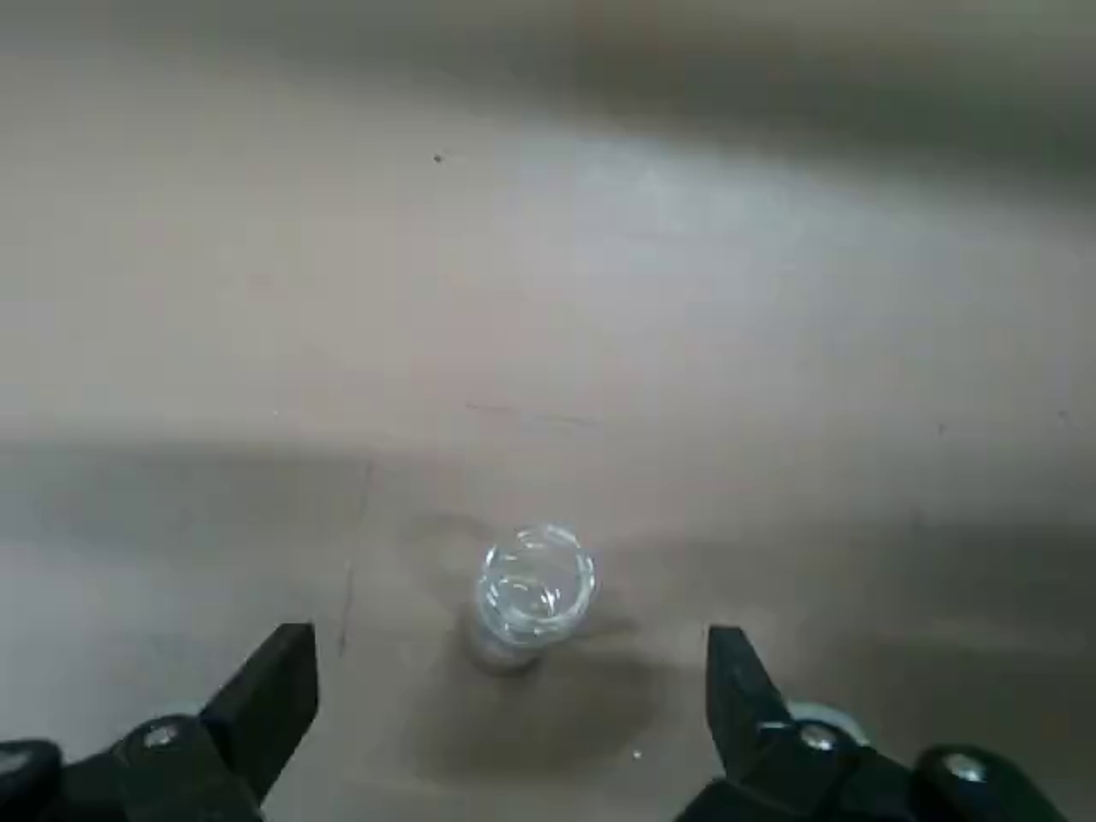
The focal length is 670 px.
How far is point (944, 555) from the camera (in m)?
0.232
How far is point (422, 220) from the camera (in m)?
0.260
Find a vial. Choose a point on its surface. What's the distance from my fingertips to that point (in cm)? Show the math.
Where the fingertips would meet: pixel (515, 636), depth ~ 15.6 cm
Vial: pixel (535, 586), depth ~ 20.0 cm
Forward = object depth - fingertip depth = 20.0 - 15.6 = 4.4 cm
Right of the fingertips ~ 0.3 cm
Down from the fingertips ~ -0.1 cm
Total distance = sqrt(forward**2 + right**2 + down**2) = sqrt(4.4**2 + 0.3**2 + (-0.1)**2) = 4.4 cm
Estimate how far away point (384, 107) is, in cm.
28.3
